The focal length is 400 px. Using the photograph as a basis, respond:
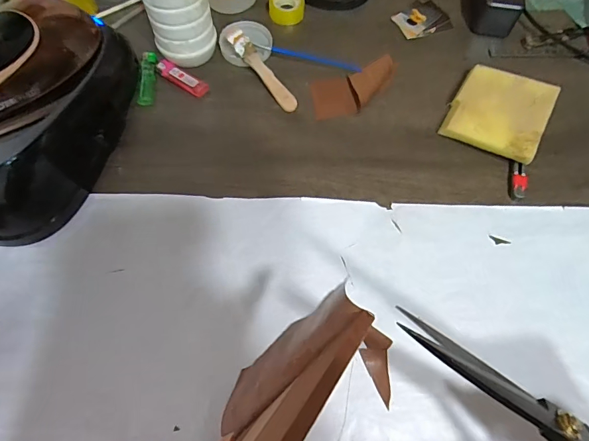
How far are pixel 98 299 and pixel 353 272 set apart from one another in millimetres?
258

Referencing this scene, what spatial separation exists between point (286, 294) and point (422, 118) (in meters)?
0.287

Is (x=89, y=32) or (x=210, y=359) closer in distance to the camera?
(x=210, y=359)

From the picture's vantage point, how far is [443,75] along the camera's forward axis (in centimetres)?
54.8

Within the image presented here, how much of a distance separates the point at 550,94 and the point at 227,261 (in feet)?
1.423

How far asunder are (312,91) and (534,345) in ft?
1.251

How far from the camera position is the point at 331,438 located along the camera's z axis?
13.88 inches

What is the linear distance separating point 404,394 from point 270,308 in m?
0.148

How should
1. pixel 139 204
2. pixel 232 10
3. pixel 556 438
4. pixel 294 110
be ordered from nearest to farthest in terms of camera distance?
pixel 556 438 → pixel 139 204 → pixel 294 110 → pixel 232 10

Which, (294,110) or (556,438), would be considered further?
(294,110)

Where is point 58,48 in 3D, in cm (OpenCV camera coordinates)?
(-25.8, -18.8, 43.7)

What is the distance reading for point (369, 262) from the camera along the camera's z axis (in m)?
0.422

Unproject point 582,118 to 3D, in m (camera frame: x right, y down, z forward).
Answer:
(0.353, -0.125, 0.491)

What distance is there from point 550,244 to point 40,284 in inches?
21.04

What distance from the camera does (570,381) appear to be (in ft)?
1.236

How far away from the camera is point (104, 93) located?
44.5 centimetres

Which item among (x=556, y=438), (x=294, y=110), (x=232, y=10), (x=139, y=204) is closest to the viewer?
(x=556, y=438)

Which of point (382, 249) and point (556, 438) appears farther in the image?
point (382, 249)

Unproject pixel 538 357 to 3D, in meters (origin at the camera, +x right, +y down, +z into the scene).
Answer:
(0.235, 0.133, 0.386)

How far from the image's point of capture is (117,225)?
0.431m

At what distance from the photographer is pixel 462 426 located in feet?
1.171

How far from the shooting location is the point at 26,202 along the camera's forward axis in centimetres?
40.3

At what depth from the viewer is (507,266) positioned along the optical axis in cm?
42.7
